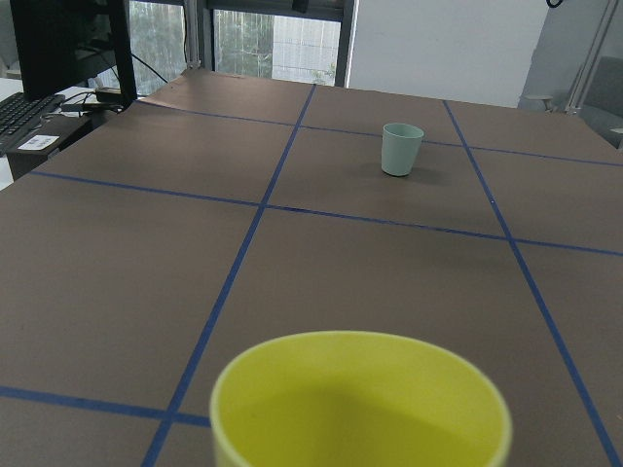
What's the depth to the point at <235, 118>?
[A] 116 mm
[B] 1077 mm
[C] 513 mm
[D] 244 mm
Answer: [B]
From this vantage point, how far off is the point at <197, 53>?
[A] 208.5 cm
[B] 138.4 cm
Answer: [B]
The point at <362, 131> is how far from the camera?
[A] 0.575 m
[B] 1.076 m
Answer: [B]
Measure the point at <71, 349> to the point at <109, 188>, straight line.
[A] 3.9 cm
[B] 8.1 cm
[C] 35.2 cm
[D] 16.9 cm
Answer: [C]
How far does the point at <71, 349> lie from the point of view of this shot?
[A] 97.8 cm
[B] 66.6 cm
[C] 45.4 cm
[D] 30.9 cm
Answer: [C]
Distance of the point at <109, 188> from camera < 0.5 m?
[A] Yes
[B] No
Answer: [B]
